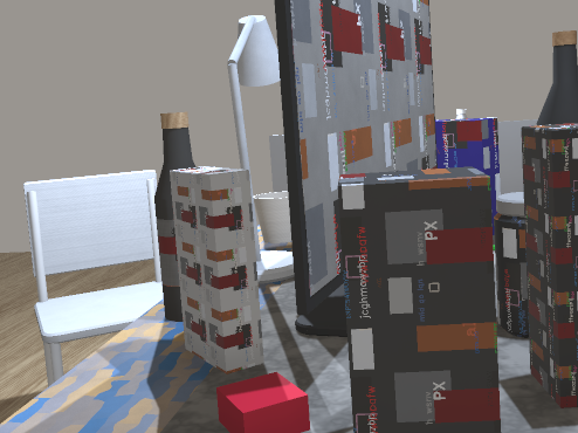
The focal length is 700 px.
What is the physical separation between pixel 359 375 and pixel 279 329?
302 millimetres

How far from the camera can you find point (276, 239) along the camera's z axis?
1.19 meters

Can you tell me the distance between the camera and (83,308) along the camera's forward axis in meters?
2.21

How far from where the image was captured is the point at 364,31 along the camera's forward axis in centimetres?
66.5

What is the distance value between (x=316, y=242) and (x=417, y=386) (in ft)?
0.47

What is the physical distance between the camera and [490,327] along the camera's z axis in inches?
16.74

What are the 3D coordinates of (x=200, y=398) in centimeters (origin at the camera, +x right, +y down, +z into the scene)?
(-7.1, 14.6, 57.7)

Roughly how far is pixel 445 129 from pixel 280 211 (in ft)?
1.00

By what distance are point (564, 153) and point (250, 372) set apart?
32.3 cm

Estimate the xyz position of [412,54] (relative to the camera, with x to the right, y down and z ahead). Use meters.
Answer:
(0.155, -0.204, 0.863)

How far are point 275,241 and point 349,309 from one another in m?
0.76

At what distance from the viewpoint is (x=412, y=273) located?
0.42m

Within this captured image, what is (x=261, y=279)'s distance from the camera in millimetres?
920

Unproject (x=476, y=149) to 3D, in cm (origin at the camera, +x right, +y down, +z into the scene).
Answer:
(29.5, -10.5, 108.1)

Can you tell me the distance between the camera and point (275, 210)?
3.847ft

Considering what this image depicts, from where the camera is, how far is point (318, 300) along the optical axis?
54.2 cm

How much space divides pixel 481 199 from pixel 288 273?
1.773 ft

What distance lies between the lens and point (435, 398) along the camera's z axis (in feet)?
1.43
